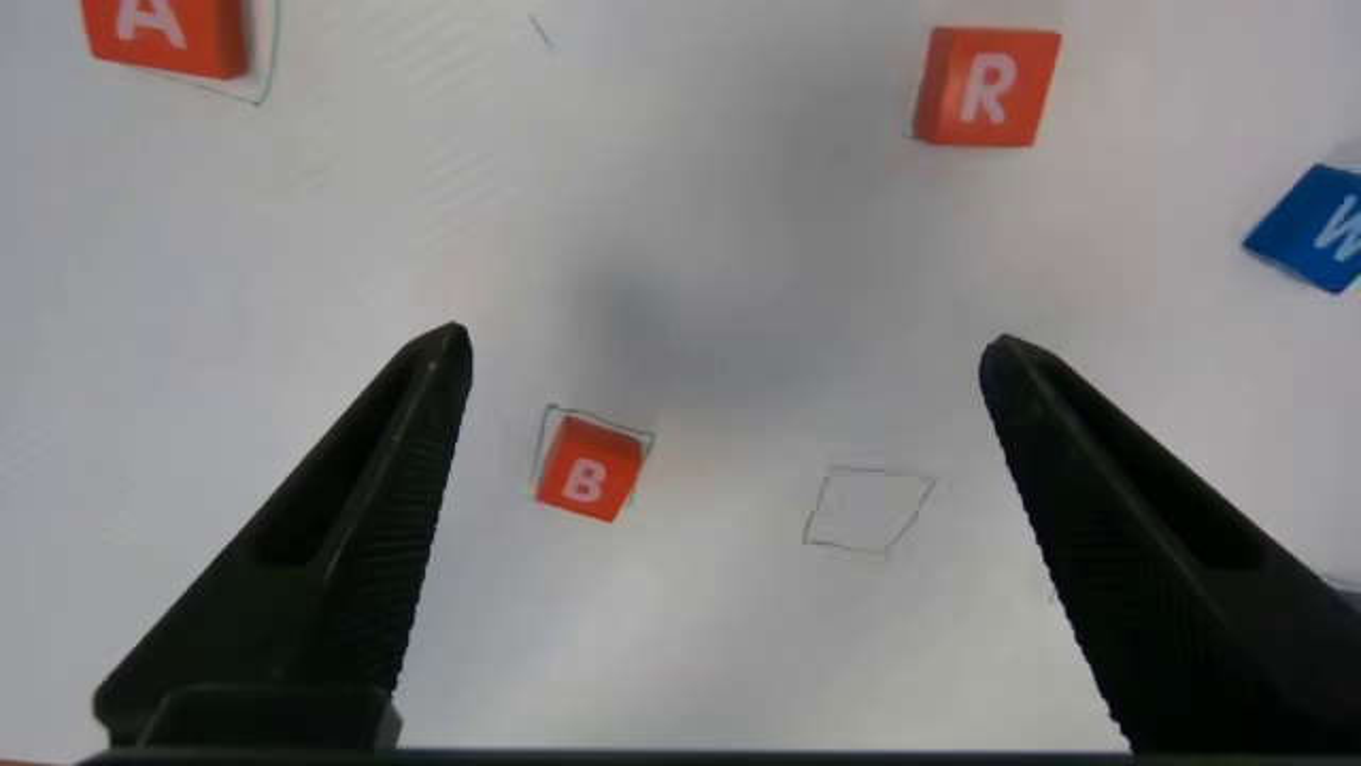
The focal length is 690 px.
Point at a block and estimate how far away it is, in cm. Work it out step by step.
Position in the image: (989, 64)
Edges: (920, 85), (1048, 90)
Span in pixels = √((1048 - 920)² + (90 - 85)²) = 128 px
Actual span ≈ 3.3 cm
Distance = focal length · actual span / span in pixels = 690 · 3.3 / 128 = 17.8 cm
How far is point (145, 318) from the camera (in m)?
0.216
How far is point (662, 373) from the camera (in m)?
0.237
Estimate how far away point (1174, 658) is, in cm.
7.6
